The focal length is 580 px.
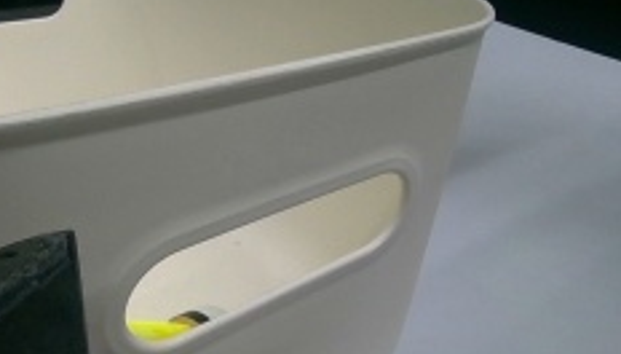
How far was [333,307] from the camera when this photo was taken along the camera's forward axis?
7.27 inches

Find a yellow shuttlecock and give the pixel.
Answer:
(161, 325)

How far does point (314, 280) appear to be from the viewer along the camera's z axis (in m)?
0.16

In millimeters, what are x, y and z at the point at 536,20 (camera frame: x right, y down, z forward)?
(338, -232, 878)

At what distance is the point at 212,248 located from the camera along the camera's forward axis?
0.30 metres

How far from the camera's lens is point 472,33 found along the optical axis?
161 mm

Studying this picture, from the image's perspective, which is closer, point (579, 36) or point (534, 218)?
point (534, 218)

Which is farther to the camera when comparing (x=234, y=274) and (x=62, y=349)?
(x=234, y=274)

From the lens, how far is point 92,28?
1.117ft

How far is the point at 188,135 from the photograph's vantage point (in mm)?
116

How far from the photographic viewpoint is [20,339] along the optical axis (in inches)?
2.69

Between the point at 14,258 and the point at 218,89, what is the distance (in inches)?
2.09

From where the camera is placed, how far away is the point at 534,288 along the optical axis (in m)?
0.30

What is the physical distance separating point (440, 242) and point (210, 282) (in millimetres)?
132

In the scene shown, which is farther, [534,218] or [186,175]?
[534,218]

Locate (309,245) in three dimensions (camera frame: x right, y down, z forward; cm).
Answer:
(-0.1, 3.4, 28.6)

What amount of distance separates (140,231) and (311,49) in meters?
0.15

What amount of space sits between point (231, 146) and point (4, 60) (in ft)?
0.82
